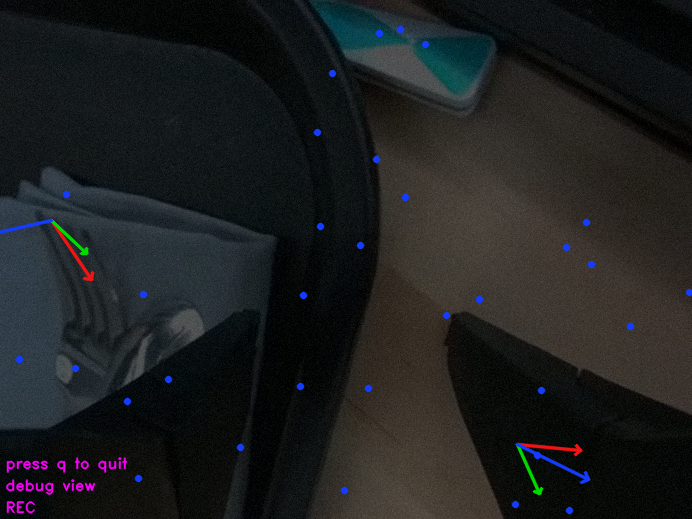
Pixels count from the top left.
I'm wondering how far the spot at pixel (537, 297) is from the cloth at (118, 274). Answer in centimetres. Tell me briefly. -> About 11.2 cm apart.
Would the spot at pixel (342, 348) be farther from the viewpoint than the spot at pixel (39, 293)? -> No.
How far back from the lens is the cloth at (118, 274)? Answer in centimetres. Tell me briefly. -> 13.3 cm from the camera.
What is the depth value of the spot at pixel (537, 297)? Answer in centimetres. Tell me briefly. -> Around 10.5 cm.
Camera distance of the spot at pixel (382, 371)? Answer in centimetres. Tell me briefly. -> I'd estimate 12.0 cm.
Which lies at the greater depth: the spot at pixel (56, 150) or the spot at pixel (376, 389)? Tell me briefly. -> The spot at pixel (56, 150) sits farther back.
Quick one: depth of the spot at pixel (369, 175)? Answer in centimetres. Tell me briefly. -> That's 10.3 cm.
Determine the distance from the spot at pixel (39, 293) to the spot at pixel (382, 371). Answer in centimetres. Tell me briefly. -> Around 11.2 cm, point to point.
